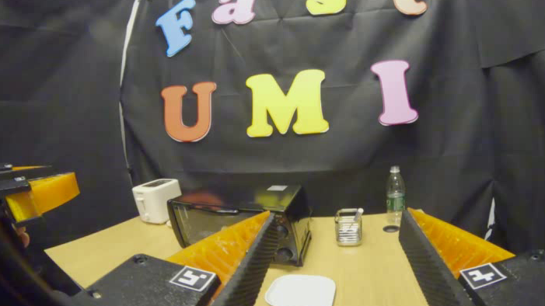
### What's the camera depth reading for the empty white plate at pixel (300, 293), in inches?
about 18.6 inches

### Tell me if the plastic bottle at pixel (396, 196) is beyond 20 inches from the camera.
yes

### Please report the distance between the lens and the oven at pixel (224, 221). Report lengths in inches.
about 23.9 inches

